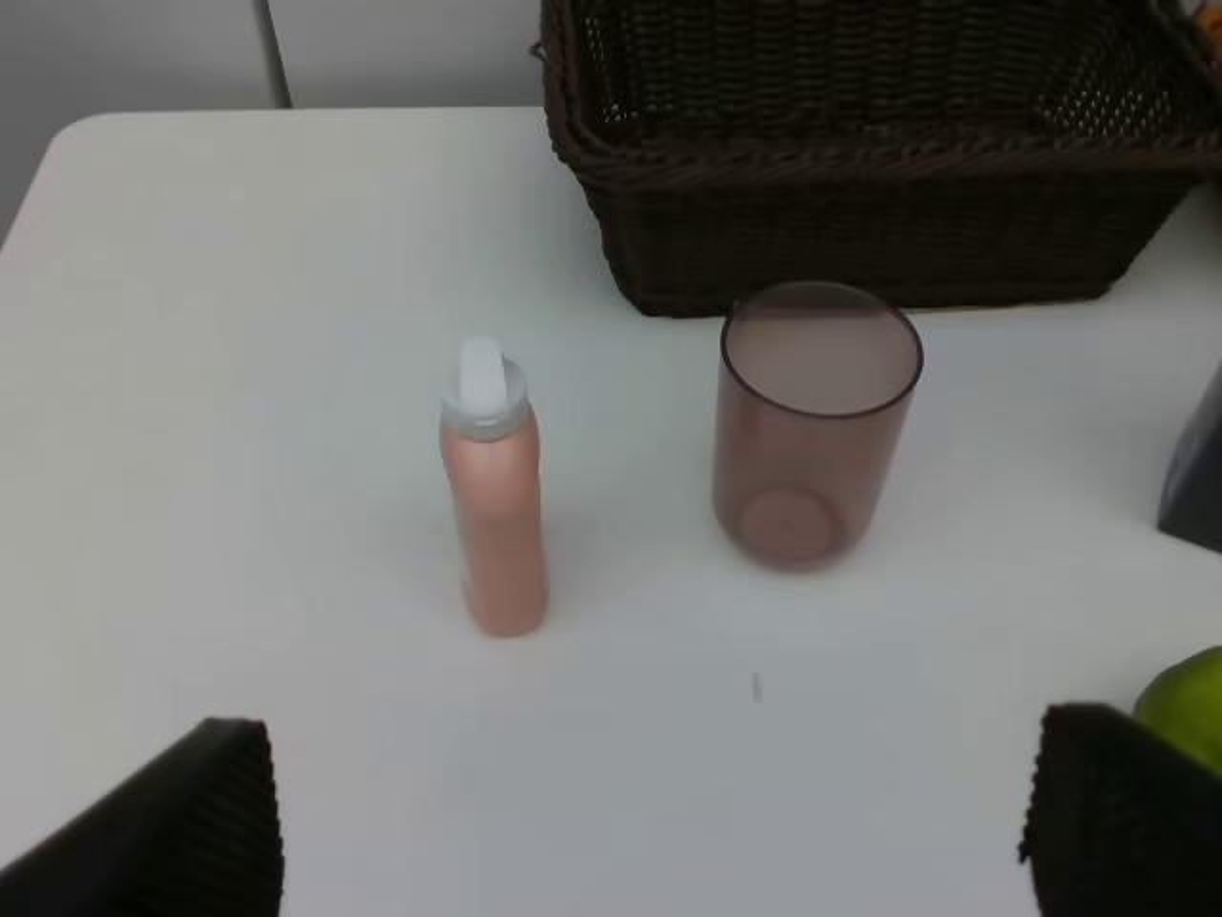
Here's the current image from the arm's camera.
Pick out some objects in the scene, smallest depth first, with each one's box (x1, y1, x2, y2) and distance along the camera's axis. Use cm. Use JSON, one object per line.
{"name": "green fruit", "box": [1134, 648, 1222, 778], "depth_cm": 36.5}
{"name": "pink bottle", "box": [441, 338, 548, 636], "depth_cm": 37.1}
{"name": "translucent brown cup", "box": [714, 283, 924, 567], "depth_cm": 44.5}
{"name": "dark brown wicker basket", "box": [542, 0, 1222, 317], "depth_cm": 46.7}

